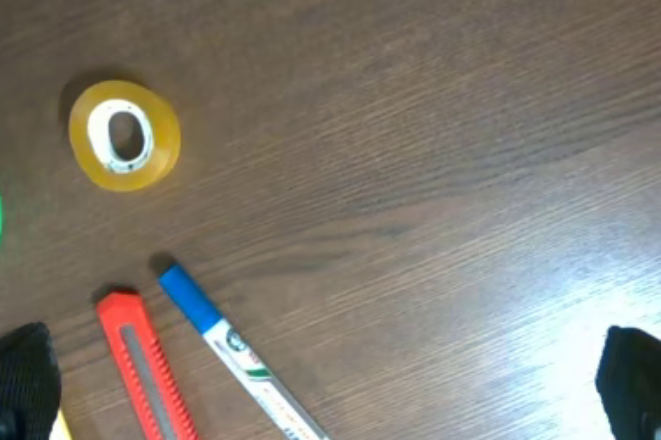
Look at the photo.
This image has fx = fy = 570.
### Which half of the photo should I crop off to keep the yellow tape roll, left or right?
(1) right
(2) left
(1) right

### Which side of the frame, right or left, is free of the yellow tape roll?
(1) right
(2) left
(1) right

